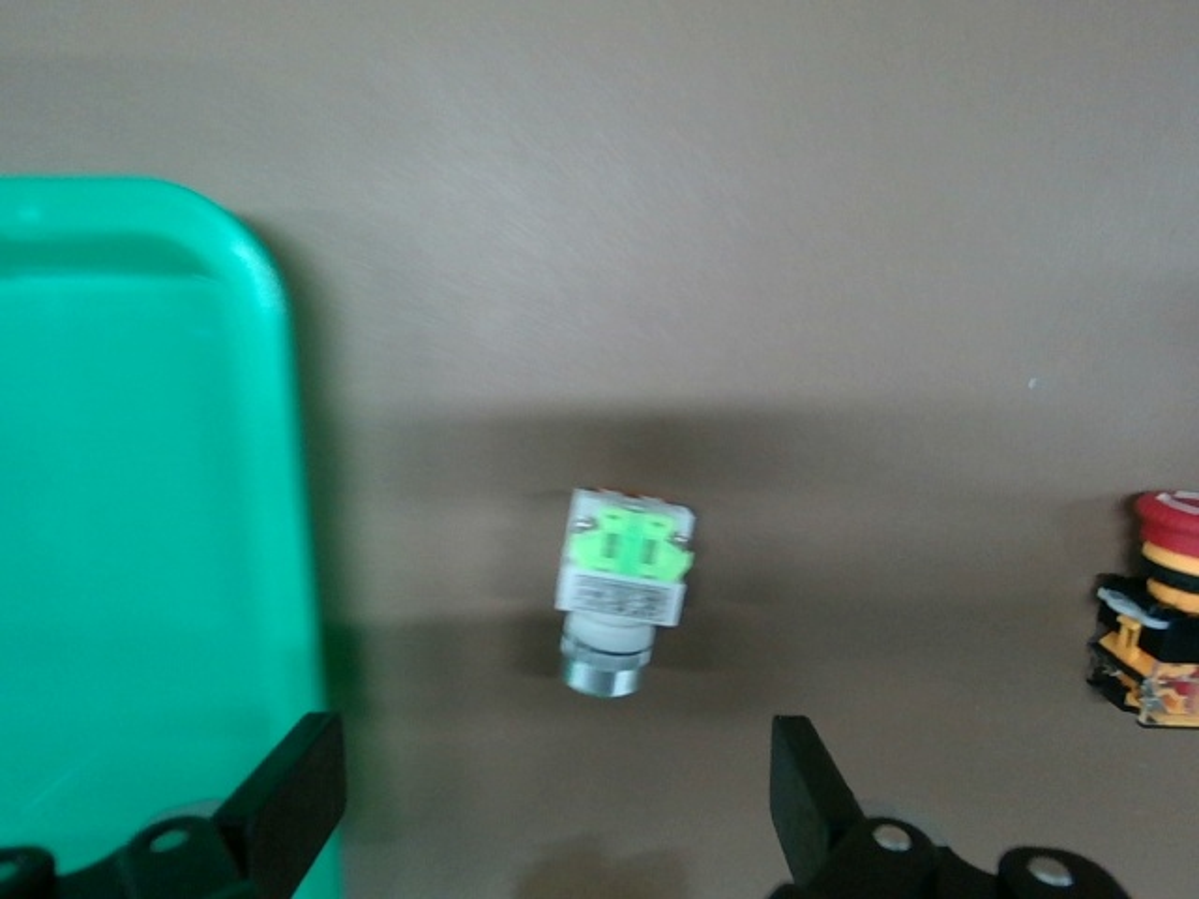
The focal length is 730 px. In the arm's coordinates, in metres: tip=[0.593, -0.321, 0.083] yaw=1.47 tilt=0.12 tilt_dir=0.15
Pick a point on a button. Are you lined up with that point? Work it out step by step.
Button: at (624, 581)
Going straight down, the gripper lands at: (566, 614)
Gap right in the image: about 0.018 m
Gap up in the image: about 0.011 m
Image right, in the arm's axes = (cos(yaw), sin(yaw)) = (cos(1.47), sin(1.47)) = (0.101, 0.995)
Image up, in the arm's axes = (-sin(yaw), cos(yaw)) = (-0.995, 0.101)
Move = gap right * image right + gap up * image up = 0.018 * (0.101, 0.995) + 0.011 * (-0.995, 0.101) = (-0.009, 0.019) m
Goal = tip + move = (0.593, -0.321) + (-0.009, 0.019) = (0.584, -0.302) m
Length of the move = sqrt((-0.009)^2 + 0.019^2) = 0.021 m
Lined up (within 0.02 m)? 0.021 >= 0.02, so no
